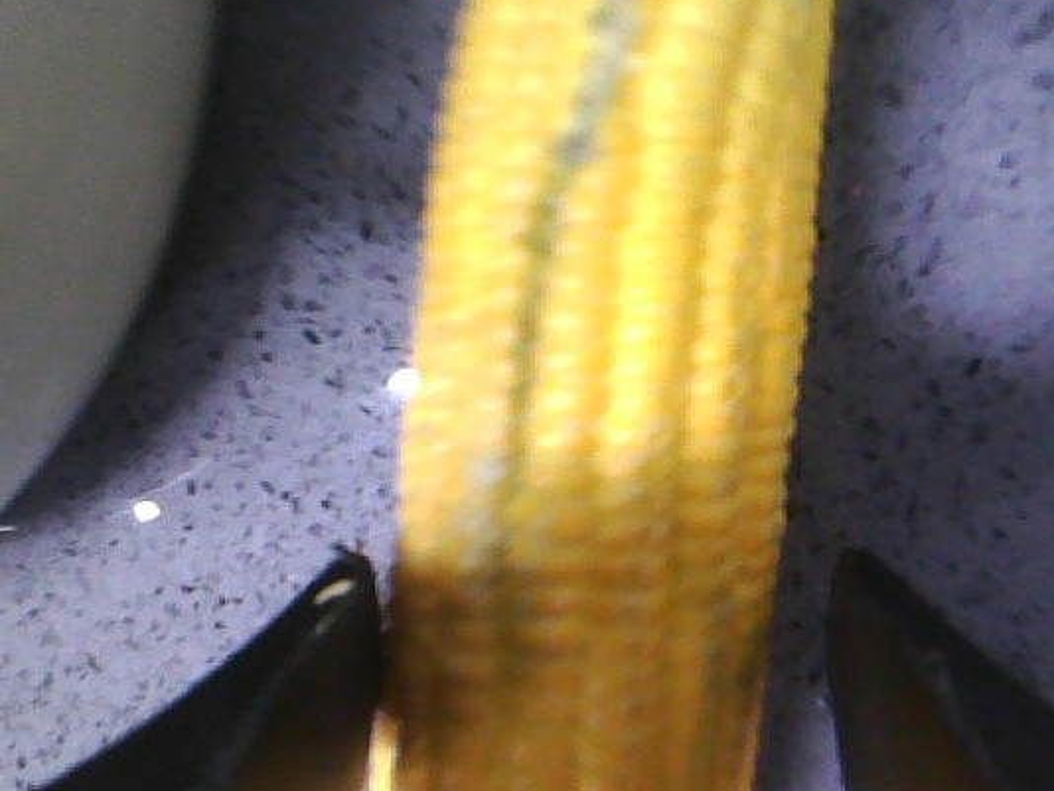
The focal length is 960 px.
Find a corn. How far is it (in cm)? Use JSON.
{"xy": [620, 233], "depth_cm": 9.5}
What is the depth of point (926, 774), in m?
0.086
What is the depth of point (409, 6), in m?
0.141
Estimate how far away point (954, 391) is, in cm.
13.2
